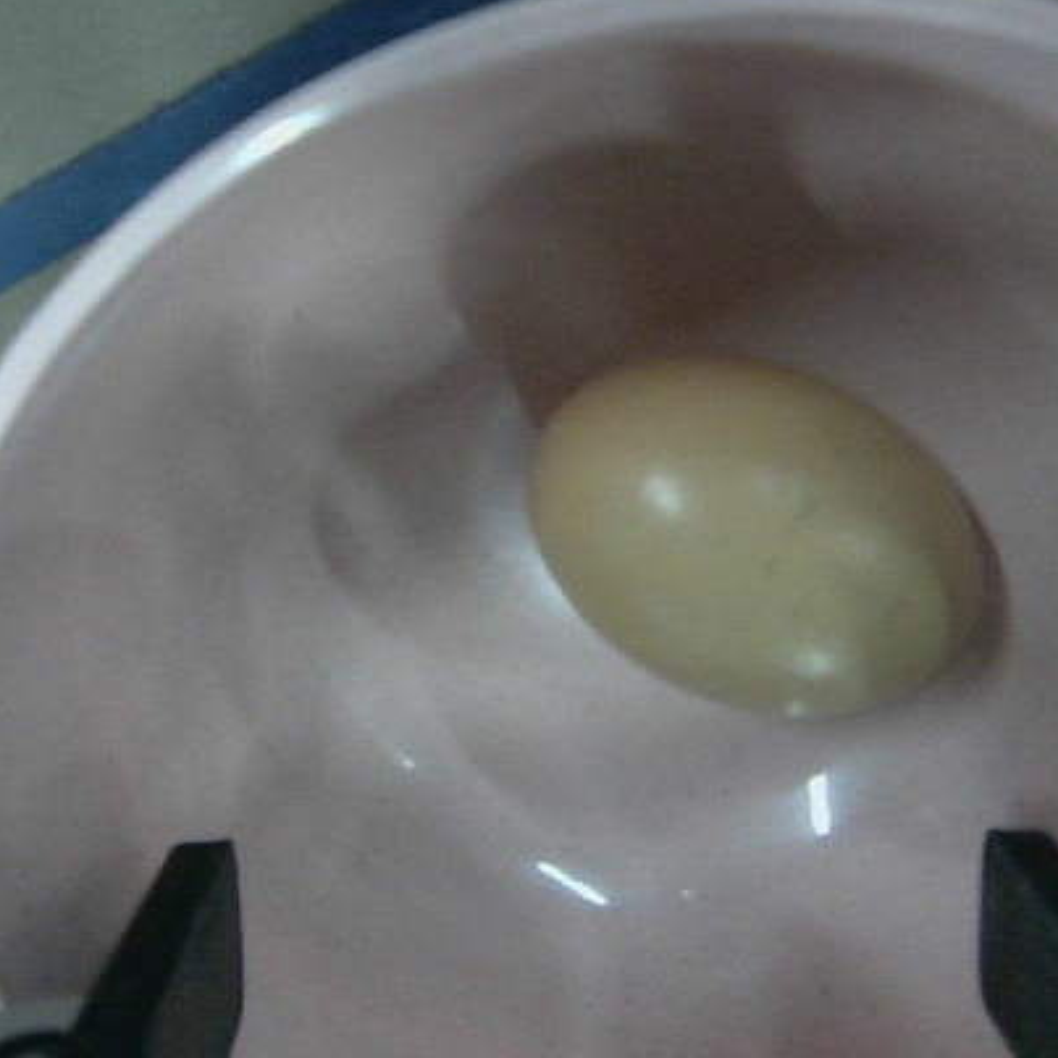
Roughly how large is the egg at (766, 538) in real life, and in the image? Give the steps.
Real size ≈ 5.6 cm
Edges: (531, 474), (982, 597)
Size in the image = √((982 − 531)² + (597 − 474)²) = 467 px
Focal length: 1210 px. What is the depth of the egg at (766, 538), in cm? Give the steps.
Distance = focal length × real size ÷ size in the image = 1210 × 5.6 ÷ 467 = 14.5 cm
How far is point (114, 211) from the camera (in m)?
0.160
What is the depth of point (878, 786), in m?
0.176
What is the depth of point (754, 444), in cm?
13.8
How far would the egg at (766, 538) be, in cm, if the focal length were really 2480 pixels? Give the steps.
Distance = focal length × real size ÷ size in the image = 2480 × 5.6 ÷ 467 = 29.7 cm
